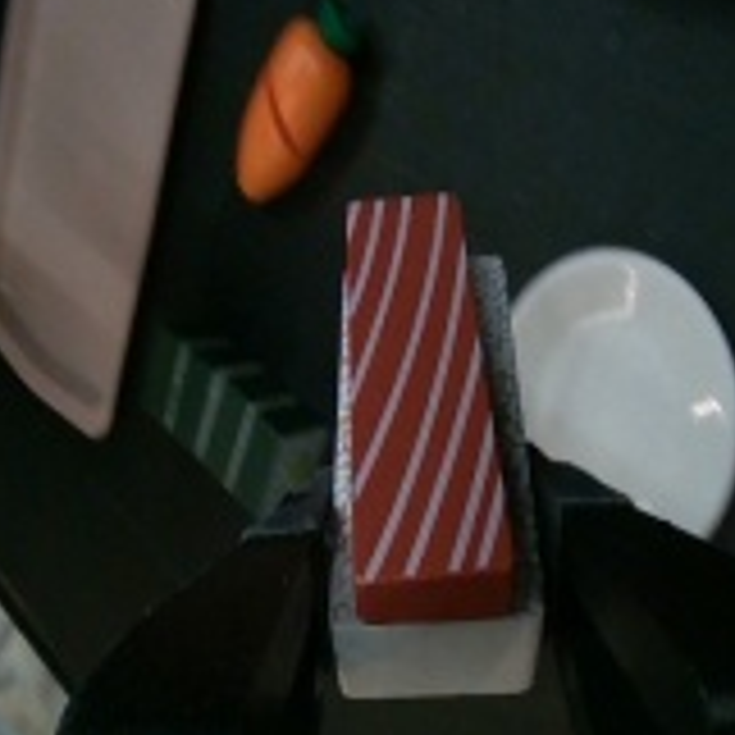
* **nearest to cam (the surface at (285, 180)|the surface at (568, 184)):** the surface at (568, 184)
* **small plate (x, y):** (636, 390)
